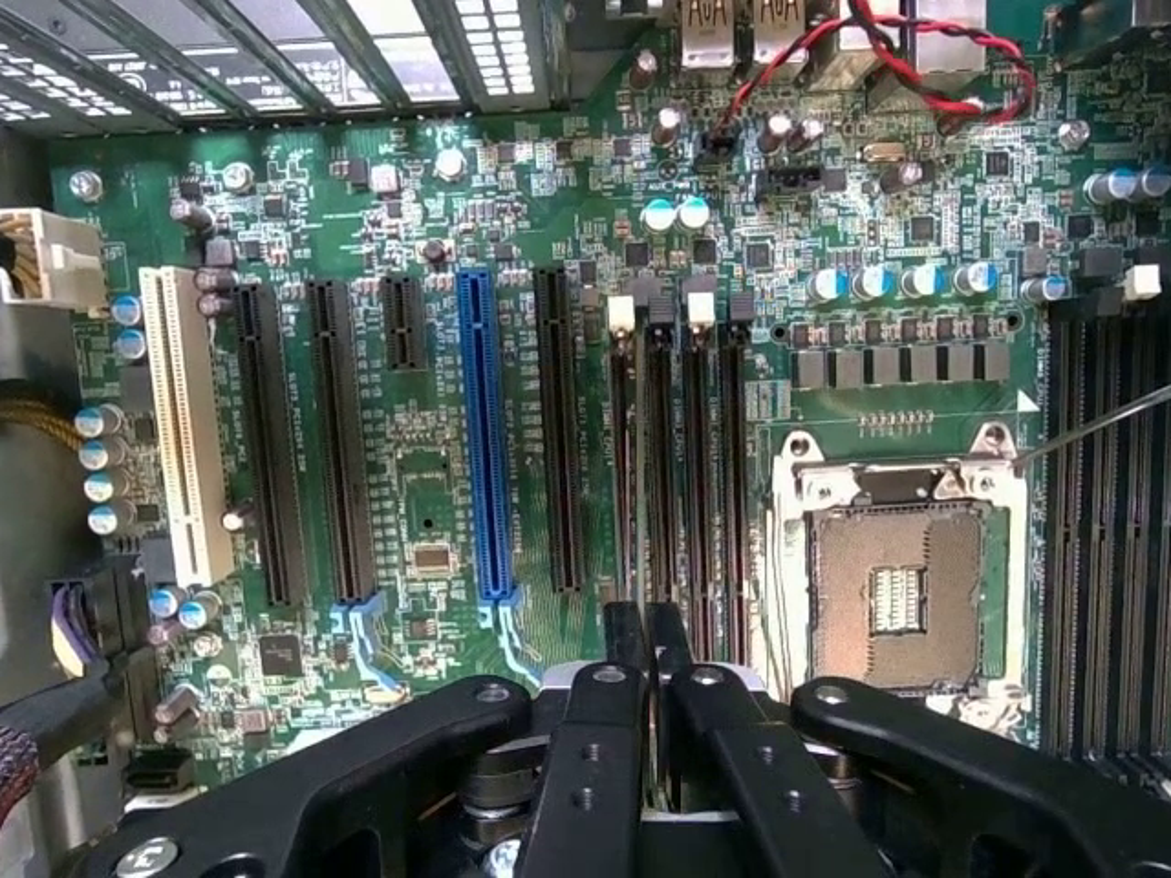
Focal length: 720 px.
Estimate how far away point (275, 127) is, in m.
0.195
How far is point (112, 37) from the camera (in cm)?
14.2
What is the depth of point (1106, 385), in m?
0.201
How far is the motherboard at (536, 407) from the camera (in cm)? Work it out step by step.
Physical size ≈ 26.9 cm
Endpoints: (88, 439), (1046, 371)
Size in the image = √((1046 − 88)² + (439 − 371)²) = 960 px
Distance = focal length × physical size ÷ size in the image = 720 × 26.9 ÷ 960 = 20.2 cm
